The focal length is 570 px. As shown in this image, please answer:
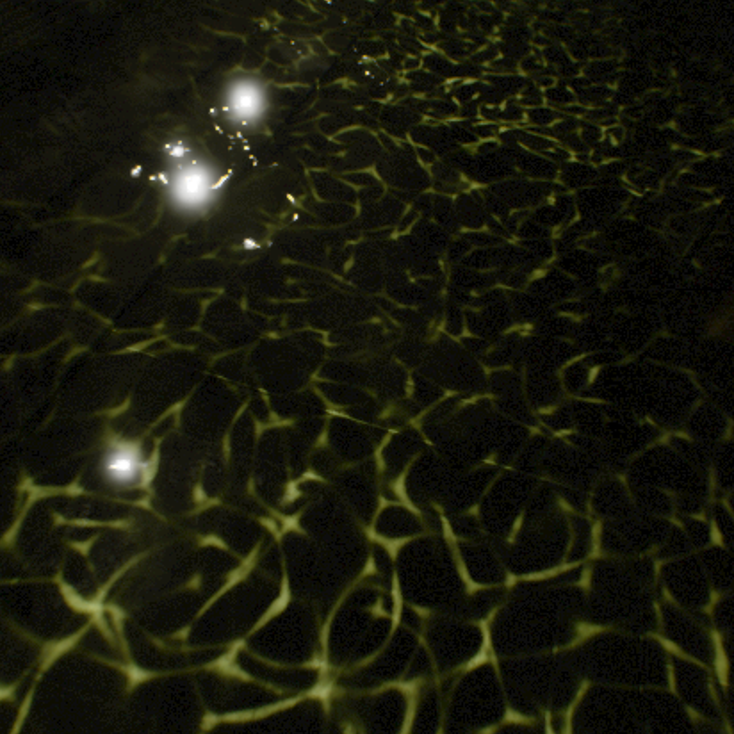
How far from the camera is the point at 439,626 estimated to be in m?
4.24

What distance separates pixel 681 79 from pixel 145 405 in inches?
421

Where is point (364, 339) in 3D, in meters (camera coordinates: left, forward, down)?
(0.01, 5.89, -0.28)

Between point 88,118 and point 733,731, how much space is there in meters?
8.26

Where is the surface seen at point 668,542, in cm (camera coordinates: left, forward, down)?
(-247, 449, 143)

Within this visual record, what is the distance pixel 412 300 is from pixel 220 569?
3.41 metres

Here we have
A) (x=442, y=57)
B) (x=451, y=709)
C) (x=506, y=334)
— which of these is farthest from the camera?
(x=442, y=57)

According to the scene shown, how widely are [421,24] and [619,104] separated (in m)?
4.08

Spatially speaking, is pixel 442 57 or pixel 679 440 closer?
pixel 679 440

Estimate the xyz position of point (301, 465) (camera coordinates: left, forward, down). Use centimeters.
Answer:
(53, 482, 83)

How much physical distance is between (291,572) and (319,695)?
34.1 inches

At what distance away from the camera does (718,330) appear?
586 cm

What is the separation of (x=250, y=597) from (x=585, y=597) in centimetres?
254

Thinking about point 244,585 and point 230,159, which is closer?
point 244,585

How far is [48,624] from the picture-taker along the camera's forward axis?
159 inches

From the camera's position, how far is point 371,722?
3831 millimetres

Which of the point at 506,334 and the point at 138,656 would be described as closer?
the point at 138,656

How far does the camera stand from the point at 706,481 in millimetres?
4840

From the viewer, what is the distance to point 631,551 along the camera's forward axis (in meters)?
4.54

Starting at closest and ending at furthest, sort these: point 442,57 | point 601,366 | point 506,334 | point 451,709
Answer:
1. point 451,709
2. point 601,366
3. point 506,334
4. point 442,57

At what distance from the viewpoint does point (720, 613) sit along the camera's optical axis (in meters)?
4.13

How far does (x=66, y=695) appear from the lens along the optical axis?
3806mm

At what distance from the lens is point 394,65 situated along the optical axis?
9.66 m
